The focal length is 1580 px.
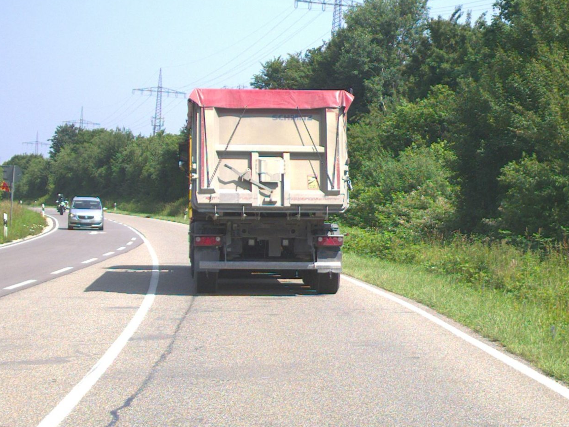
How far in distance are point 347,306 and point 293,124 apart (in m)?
3.57

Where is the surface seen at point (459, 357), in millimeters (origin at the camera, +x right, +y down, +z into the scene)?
(1787, 1455, 16064)

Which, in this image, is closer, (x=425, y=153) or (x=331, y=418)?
(x=331, y=418)

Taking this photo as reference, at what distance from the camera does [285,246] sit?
25.7 meters

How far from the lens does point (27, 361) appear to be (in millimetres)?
14947

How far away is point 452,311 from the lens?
73.1 feet

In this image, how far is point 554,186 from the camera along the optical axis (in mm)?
38063

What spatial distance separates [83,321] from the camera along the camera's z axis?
1939 cm

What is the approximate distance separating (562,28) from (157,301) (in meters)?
22.8

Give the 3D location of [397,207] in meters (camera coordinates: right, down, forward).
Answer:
(4.35, -0.24, 60.66)

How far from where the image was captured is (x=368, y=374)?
14303 millimetres

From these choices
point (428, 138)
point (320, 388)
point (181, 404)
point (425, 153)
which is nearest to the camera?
point (181, 404)

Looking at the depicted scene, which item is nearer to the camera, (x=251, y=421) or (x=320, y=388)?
(x=251, y=421)

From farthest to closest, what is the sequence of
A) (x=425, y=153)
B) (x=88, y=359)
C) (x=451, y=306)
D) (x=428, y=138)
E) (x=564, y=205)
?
1. (x=428, y=138)
2. (x=425, y=153)
3. (x=564, y=205)
4. (x=451, y=306)
5. (x=88, y=359)

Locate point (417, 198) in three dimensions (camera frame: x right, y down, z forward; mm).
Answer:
(4762, -543, 56497)

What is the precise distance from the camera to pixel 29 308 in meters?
21.7

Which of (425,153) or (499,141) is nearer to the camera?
(499,141)

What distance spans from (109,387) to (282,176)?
475 inches

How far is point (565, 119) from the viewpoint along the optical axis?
4120 centimetres

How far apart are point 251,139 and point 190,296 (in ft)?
8.83

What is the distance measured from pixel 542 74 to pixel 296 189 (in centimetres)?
1831

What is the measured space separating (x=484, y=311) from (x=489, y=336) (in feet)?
10.5

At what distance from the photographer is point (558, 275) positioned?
26.6m
